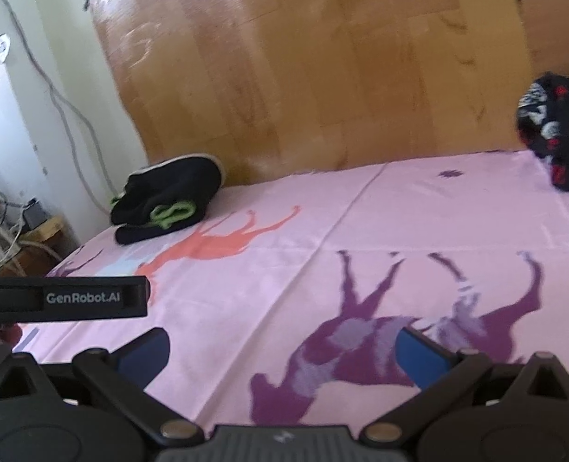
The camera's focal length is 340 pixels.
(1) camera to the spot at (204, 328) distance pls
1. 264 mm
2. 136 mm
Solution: 1
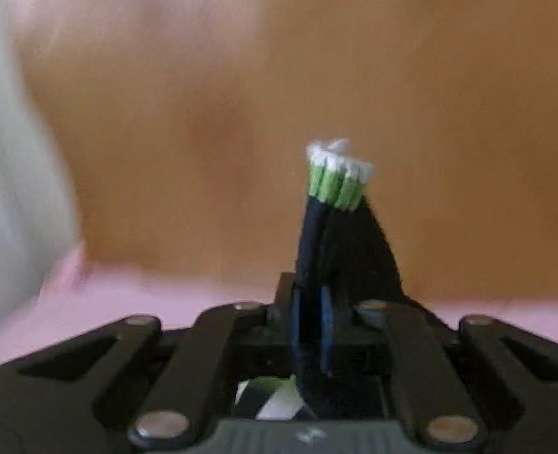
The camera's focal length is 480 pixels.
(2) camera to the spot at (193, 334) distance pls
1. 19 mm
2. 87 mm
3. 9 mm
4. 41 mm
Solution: 2
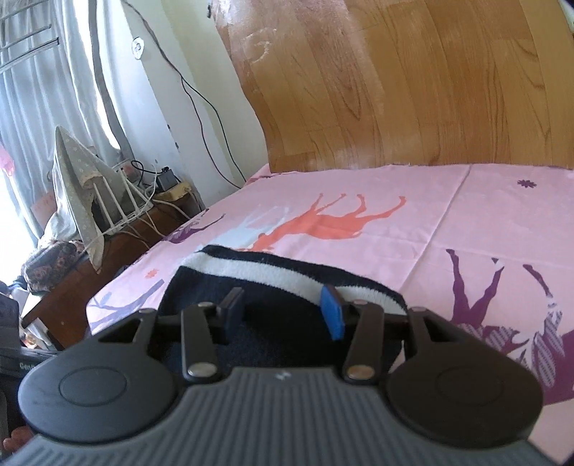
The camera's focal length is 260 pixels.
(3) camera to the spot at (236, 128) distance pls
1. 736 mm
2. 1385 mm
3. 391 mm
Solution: 1
